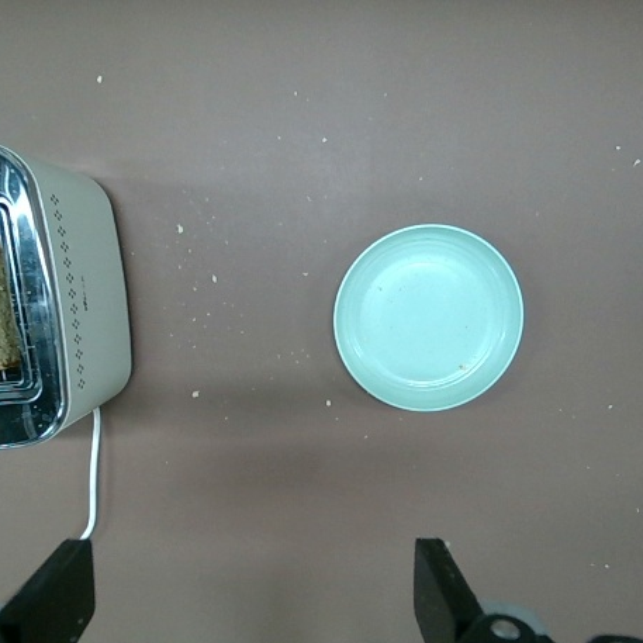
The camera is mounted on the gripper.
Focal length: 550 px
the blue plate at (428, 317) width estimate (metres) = 0.197
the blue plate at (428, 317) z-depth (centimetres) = 58.7
